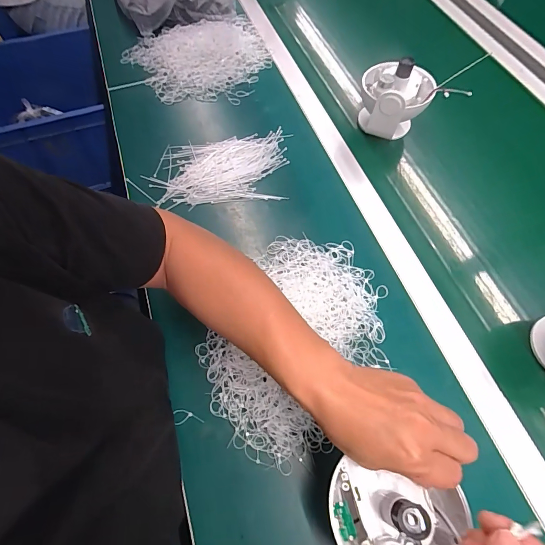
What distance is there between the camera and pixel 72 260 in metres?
0.255

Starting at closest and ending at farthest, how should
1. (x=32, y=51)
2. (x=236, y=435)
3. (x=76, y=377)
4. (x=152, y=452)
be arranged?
(x=76, y=377)
(x=152, y=452)
(x=236, y=435)
(x=32, y=51)

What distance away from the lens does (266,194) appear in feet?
1.786

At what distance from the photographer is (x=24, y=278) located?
214 mm

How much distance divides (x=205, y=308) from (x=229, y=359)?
4.29 inches

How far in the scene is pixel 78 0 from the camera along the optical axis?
0.987m

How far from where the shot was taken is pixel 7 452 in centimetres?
18.4

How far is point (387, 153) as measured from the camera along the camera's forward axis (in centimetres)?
66.6

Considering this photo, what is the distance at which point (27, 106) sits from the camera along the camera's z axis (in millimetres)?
1029

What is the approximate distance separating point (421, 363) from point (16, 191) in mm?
457

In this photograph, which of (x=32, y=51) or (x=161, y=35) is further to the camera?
(x=32, y=51)

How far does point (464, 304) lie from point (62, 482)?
0.567 metres

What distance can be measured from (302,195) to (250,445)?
0.368m

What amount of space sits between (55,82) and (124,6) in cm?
51.8

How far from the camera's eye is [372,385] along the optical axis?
29.6cm

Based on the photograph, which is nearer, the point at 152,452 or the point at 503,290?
the point at 152,452

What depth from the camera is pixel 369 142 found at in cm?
67.2

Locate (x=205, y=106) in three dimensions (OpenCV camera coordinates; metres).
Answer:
(-0.128, -0.316, 0.627)

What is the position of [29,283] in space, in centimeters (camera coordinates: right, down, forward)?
(-16.5, 0.7, 21.8)

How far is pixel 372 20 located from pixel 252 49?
0.654 m

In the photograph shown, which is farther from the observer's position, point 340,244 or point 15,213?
point 340,244

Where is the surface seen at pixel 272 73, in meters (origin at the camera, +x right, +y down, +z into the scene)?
(-0.001, -0.414, 0.692)

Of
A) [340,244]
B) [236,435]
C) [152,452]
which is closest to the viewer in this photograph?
[152,452]
